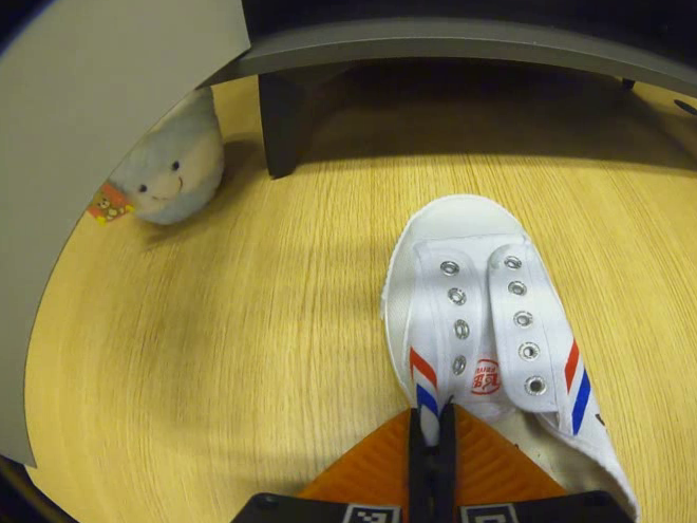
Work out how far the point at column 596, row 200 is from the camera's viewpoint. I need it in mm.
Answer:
223 millimeters
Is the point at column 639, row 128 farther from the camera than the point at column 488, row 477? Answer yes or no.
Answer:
Yes
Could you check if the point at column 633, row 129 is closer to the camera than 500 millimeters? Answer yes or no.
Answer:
Yes
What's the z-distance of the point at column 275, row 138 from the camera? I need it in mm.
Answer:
257 millimeters
